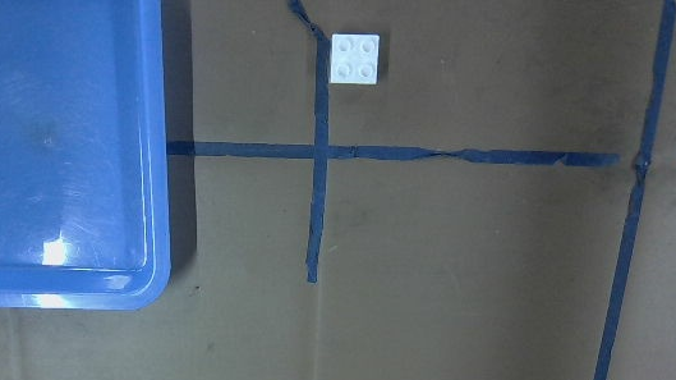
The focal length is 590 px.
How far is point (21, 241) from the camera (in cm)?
47.4
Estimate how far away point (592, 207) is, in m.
0.45
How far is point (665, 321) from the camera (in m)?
0.47
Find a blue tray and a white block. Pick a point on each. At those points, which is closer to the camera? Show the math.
Blue tray: pixel (17, 142), depth: about 45.3 cm
White block: pixel (355, 53), depth: about 40.7 cm
Comparison: 40.7 < 45.3
Answer: white block
